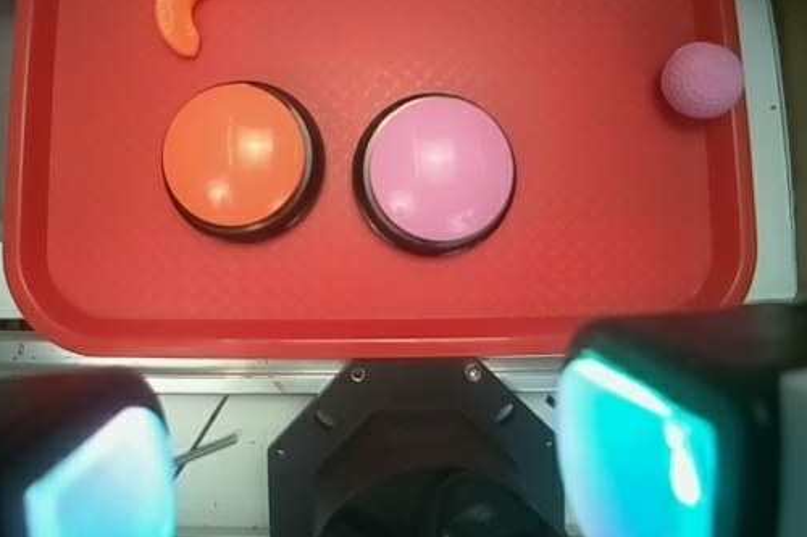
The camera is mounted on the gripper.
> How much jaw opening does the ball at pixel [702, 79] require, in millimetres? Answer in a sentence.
The ball at pixel [702, 79] is roughly 44 mm across.
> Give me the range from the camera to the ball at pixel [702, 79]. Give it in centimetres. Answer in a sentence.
From the viewpoint of this photo, the ball at pixel [702, 79] is 28.4 cm away.
